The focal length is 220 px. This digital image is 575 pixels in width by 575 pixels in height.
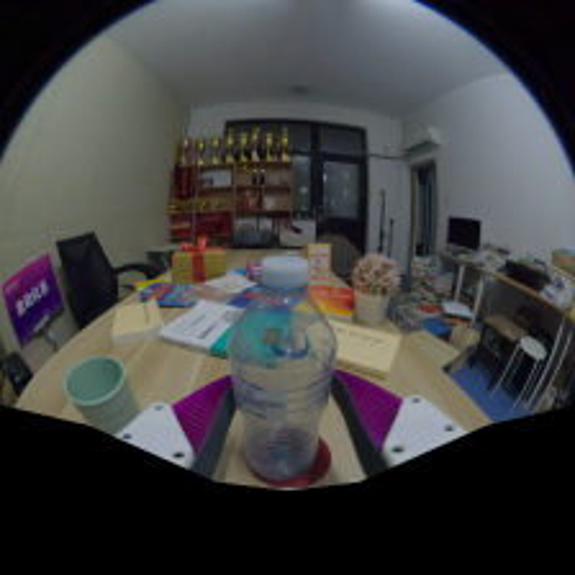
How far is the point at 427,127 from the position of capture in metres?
2.195

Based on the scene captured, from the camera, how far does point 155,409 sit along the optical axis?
0.083m

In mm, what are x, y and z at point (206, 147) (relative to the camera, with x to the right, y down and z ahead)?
(-1241, -2091, 2739)

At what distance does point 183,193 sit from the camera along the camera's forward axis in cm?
281.5

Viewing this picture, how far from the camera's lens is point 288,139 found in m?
2.821

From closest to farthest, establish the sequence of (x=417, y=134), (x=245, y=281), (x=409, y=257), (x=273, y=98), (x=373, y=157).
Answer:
(x=245, y=281), (x=417, y=134), (x=273, y=98), (x=373, y=157), (x=409, y=257)

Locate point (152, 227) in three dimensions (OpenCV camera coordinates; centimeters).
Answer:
(-176.7, -76.7, 244.9)

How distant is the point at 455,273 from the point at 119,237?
386.9 cm

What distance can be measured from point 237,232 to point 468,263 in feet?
7.990

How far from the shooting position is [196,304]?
0.589 metres

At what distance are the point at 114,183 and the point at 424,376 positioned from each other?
8.378ft

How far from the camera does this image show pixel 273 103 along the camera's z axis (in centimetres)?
267.4

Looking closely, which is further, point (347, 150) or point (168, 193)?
point (347, 150)

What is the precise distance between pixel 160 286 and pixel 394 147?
4.098m

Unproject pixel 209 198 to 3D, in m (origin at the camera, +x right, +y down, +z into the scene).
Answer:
(-1.162, -1.273, 2.953)

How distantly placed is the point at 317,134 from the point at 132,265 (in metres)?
3.179

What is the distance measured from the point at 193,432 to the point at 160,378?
28.8 cm

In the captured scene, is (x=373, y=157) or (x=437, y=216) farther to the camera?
(x=373, y=157)

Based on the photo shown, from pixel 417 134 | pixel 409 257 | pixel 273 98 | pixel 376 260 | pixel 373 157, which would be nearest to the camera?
pixel 376 260

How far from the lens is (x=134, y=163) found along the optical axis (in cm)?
173.6

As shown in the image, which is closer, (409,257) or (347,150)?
(347,150)

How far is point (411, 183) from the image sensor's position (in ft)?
10.423

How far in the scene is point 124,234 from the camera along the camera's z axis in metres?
1.851
